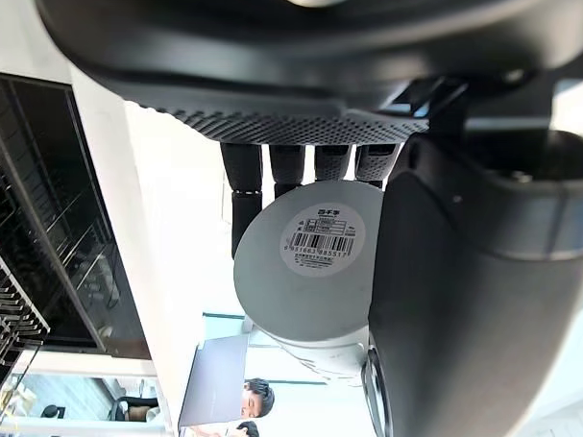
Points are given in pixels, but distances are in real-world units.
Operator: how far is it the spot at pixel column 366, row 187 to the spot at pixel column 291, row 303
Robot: approximately 55 millimetres
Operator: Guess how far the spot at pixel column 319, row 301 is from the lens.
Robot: approximately 99 millimetres
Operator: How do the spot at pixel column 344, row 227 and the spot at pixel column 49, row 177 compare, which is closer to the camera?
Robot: the spot at pixel column 344, row 227
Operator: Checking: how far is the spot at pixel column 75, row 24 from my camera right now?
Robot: approximately 45 millimetres
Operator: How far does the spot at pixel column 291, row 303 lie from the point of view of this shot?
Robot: approximately 104 millimetres
